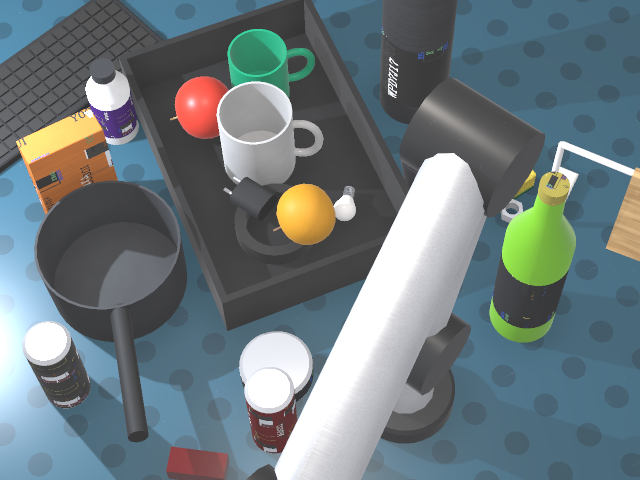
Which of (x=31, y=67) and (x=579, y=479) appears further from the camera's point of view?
(x=31, y=67)

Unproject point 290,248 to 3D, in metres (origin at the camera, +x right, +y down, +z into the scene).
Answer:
(-0.036, 0.010, 1.622)

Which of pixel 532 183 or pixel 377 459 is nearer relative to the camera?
pixel 377 459

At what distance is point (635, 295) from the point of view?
5.290 feet

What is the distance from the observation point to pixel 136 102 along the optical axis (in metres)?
1.69

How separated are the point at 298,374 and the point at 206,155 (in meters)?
0.34

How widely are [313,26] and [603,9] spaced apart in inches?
15.81

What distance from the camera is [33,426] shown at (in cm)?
154.8

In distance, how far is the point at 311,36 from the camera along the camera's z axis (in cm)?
177.8

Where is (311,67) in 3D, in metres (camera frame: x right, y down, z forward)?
(-0.011, -0.223, 1.729)

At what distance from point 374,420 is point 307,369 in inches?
17.97

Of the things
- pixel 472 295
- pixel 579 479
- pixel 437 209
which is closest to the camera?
pixel 437 209

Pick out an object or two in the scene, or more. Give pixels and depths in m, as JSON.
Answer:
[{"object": "block", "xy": [197, 464], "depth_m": 1.496}, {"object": "can", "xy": [56, 364], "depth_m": 1.448}]

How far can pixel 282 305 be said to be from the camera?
160.1 cm

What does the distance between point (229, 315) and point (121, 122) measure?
0.30m

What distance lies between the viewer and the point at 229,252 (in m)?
1.65

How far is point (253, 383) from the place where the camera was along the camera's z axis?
1424mm

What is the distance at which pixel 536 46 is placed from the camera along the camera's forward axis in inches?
70.54
